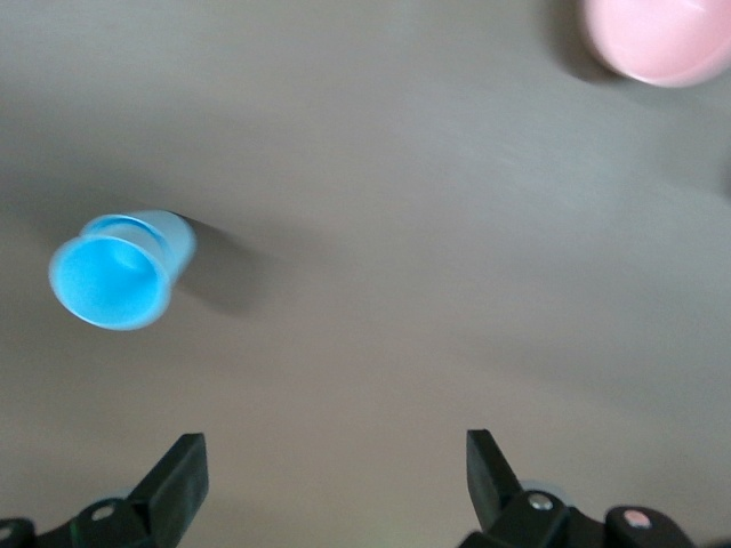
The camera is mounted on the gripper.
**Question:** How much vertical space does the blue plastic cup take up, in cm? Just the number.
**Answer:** 13.2

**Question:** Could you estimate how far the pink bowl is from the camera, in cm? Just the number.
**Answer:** 38.6

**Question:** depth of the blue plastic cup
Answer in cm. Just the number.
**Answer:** 39.2

